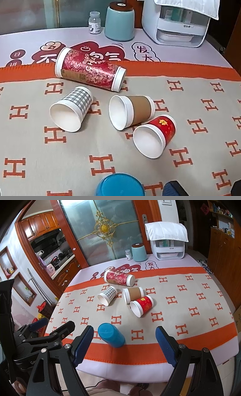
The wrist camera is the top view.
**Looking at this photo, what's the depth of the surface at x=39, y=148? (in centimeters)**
36.4 cm

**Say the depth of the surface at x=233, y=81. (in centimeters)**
67.9 cm

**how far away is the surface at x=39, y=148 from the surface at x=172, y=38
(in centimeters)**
65.2 cm

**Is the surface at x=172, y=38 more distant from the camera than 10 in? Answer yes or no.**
yes

